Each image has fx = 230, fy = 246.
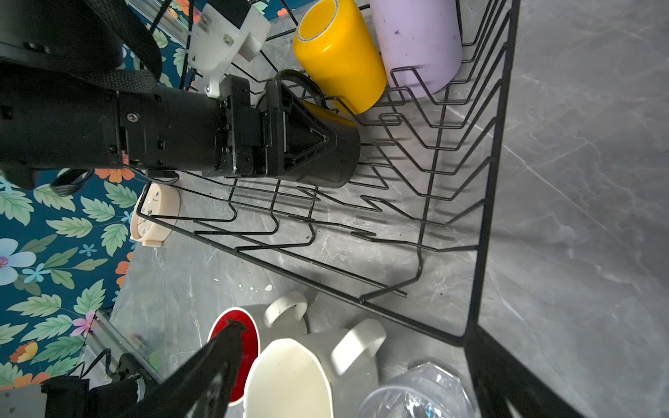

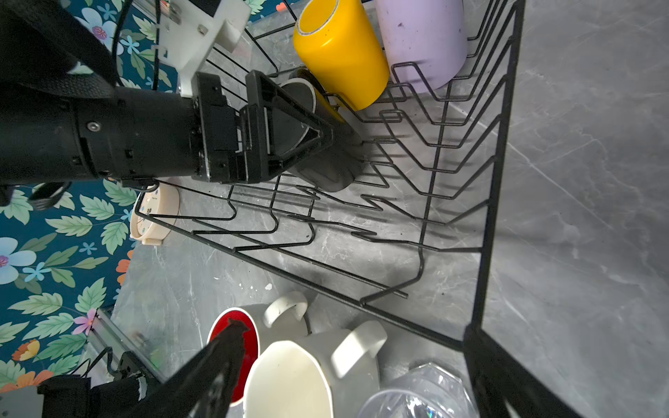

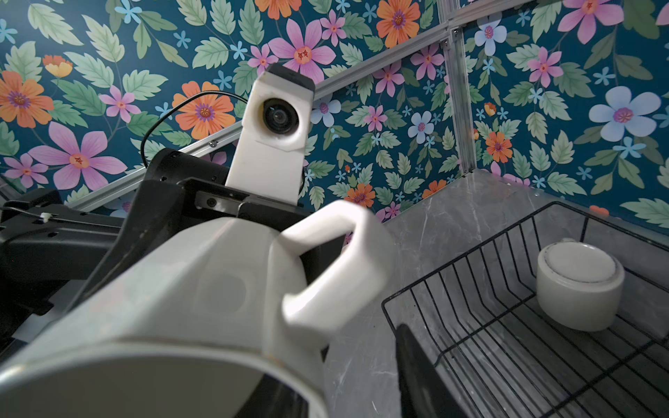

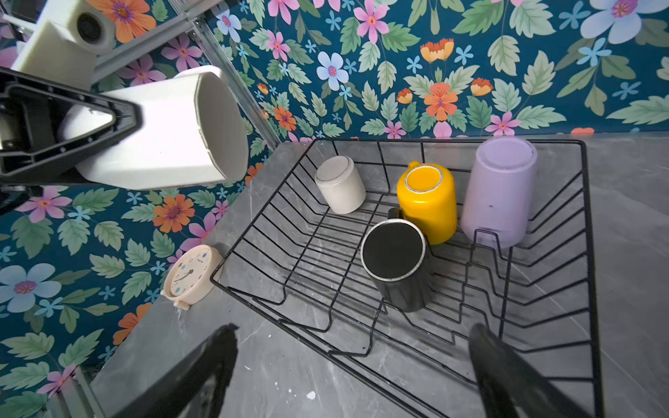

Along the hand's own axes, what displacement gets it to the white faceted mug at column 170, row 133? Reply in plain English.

To get to the white faceted mug at column 170, row 133: 5 inches to the left, 2 inches up and 4 inches forward.

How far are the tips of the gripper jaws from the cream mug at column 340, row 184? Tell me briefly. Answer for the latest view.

About 14 inches from the cream mug at column 340, row 184.

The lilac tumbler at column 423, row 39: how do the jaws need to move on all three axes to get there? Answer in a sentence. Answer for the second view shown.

Travel 3 inches to the right, 5 inches up and 8 inches forward.

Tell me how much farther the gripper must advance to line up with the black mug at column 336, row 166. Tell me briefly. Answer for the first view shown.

6 inches along the approach axis.

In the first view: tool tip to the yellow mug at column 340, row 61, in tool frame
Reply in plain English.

0 inches to the left, 4 inches up and 8 inches forward in the gripper frame.

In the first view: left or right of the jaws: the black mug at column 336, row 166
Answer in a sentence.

For the black mug at column 336, row 166, it's left.

